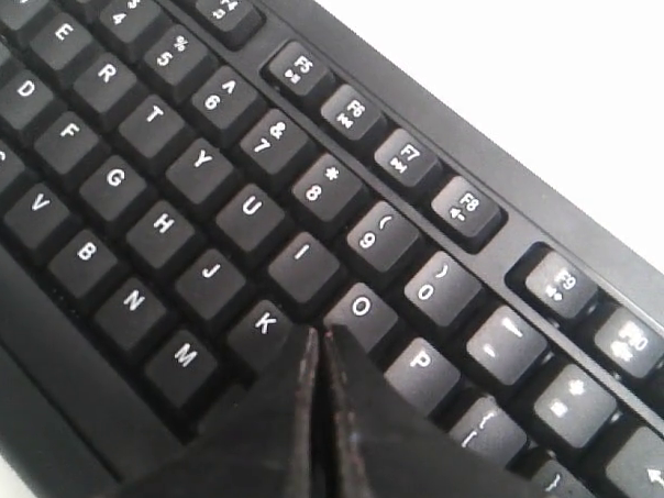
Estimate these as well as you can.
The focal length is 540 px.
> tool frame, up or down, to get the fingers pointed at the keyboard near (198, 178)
Move up.
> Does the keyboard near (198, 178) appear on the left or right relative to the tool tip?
I'm going with left.
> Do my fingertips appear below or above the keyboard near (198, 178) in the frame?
In the frame, the fingertips are below the keyboard near (198, 178).
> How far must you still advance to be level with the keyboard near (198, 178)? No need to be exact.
Approximately 0.04 m.
